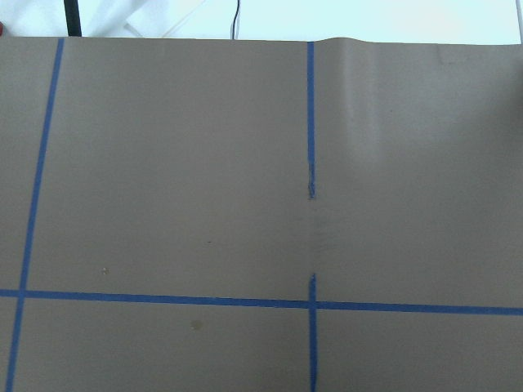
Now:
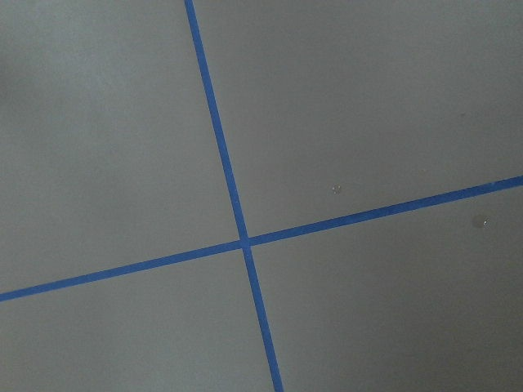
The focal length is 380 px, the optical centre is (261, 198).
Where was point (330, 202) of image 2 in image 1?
[97, 280]
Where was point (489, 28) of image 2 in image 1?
[244, 187]
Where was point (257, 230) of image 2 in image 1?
[34, 287]
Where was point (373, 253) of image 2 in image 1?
[114, 329]
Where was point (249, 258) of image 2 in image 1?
[21, 307]
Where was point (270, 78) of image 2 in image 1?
[88, 173]
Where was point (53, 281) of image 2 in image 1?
out of view
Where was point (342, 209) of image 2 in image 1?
[104, 287]
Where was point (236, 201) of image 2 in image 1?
[28, 258]
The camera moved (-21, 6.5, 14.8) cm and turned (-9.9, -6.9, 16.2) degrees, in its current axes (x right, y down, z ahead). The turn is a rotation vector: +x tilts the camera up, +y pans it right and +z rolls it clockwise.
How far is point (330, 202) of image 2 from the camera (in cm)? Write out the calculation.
Same point in image 1: (97, 280)
Lens distortion: small
Without the rotation = (97, 280) rotated by (9.9, 6.9, -16.2) degrees = (170, 245)
Disparity in x = 170 − 330 = -160 px
Pixels from centre = 170 − 261 = -91 px
Depth = (focal length × move right − pixels from centre × move ahead) ÷ disparity = (380 × (-21) − (-91) × 14.8) ÷ (-160) = (-7980 − (-1346.8)) ÷ (-160) = -6633.2 ÷ (-160) = 41.5 cm
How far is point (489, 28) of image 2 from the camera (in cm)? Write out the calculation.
Same point in image 1: (244, 187)
Lens distortion: small
Without the rotation = (244, 187) rotated by (9.9, 6.9, -16.2) degrees = (278, 120)
Disparity in x = 278 − 489 = -211 px
Pixels from centre = 278 − 261 = 17 px
Depth = (focal length × move right − pixels from centre × move ahead) ÷ disparity = (380 × (-21) − 17 × 14.8) ÷ (-211) = (-7980 − 251.6) ÷ (-211) = -8231.6 ÷ (-211) = 39.0 cm
